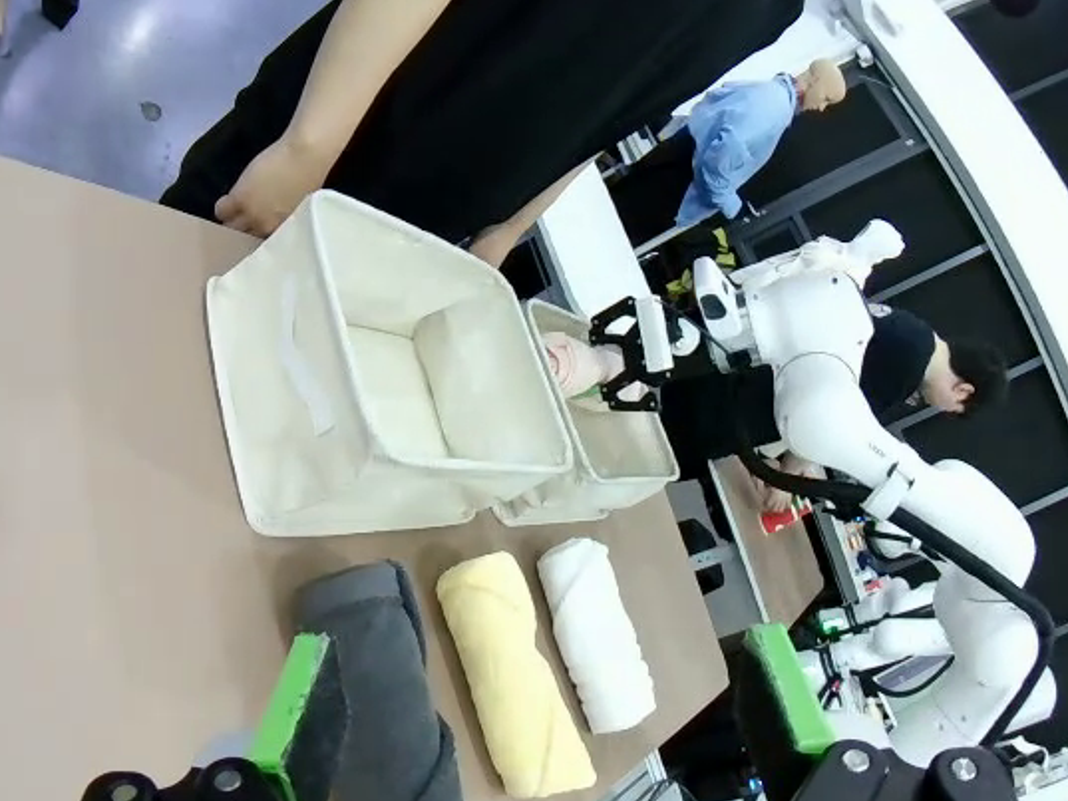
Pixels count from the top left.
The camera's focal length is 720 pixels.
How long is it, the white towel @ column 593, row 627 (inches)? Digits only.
8.4
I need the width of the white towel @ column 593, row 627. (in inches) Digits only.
3.3
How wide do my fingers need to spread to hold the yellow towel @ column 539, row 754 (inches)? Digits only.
2.7
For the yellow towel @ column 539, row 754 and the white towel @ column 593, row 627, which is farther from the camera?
white towel
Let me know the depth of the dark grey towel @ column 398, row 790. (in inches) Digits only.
16.5
